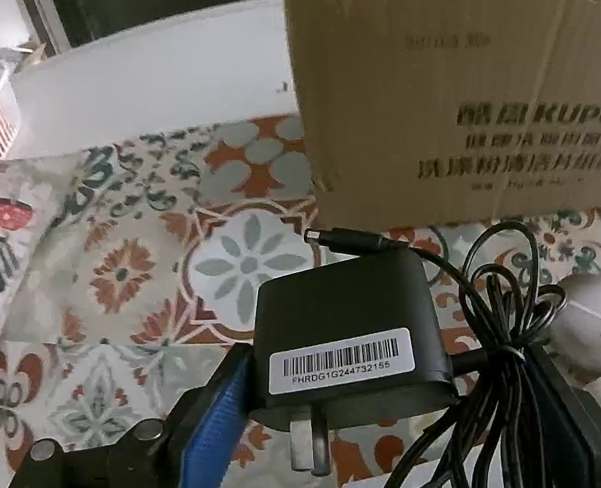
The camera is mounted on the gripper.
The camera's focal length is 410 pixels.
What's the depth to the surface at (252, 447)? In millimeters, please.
182 mm
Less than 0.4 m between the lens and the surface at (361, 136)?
yes
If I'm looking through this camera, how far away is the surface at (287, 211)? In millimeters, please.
261 mm
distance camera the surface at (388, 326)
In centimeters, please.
9.7 cm
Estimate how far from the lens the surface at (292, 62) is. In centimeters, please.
14.6 cm
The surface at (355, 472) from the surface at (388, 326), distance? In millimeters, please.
111 mm
